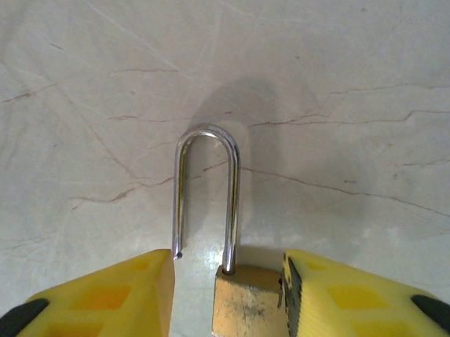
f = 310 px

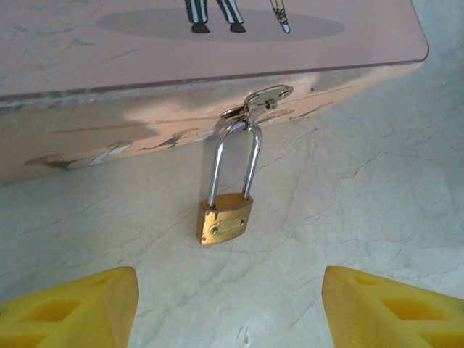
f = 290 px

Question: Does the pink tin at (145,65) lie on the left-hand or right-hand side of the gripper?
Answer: Left

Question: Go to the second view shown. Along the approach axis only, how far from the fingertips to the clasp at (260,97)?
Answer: 0.049 meters

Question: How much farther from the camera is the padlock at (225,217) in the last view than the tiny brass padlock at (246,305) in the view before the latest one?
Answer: 0.046 meters

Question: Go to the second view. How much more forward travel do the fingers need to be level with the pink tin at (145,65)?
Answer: 0.016 meters

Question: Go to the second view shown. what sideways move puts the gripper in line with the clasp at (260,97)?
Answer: Right 0.013 meters

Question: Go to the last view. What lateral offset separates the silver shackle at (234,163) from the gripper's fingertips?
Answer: Right 0.004 meters

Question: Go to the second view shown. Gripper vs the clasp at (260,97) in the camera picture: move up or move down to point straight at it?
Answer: Up

